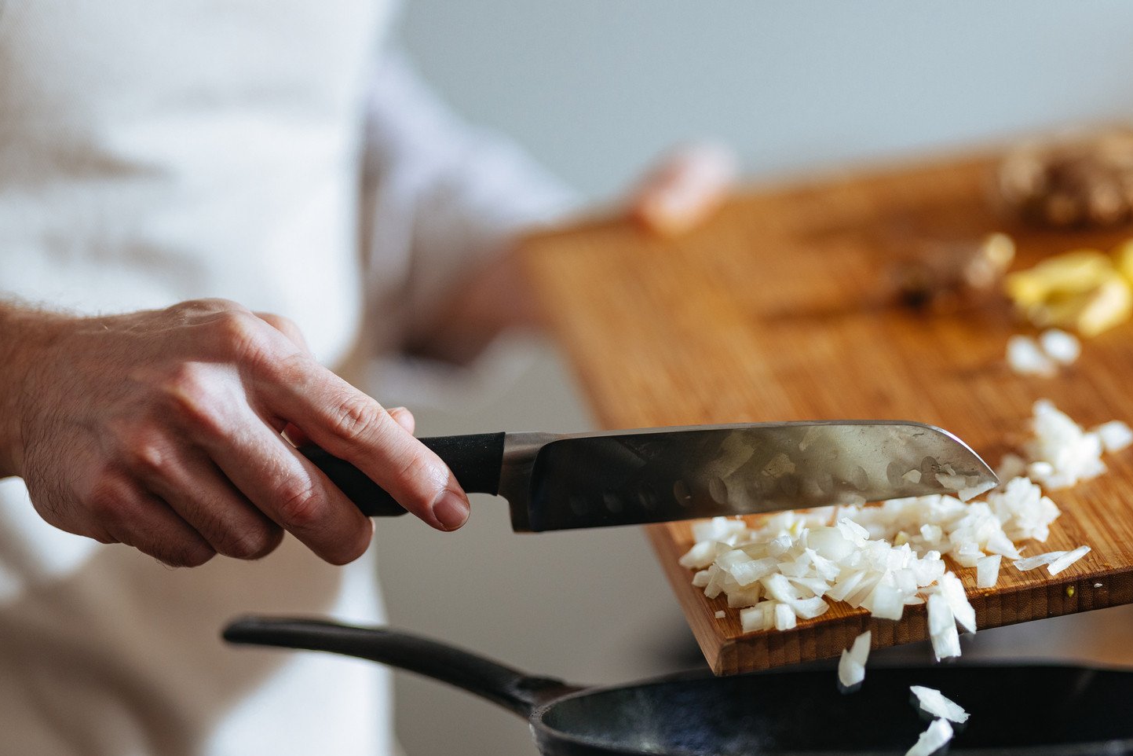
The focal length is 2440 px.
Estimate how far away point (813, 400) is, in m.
1.03
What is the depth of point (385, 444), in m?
0.84
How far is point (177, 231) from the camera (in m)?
1.14
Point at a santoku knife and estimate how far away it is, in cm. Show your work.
Location: (688, 470)
Edge pixels: (334, 480), (983, 460)
Size in pixels = sqrt((983 - 334)**2 + (480 - 460)**2) = 649 px
True size ~ 23.1 cm
Distance = focal length * true size / size in pixels = 2440 * 23.1 / 649 = 86.8 cm
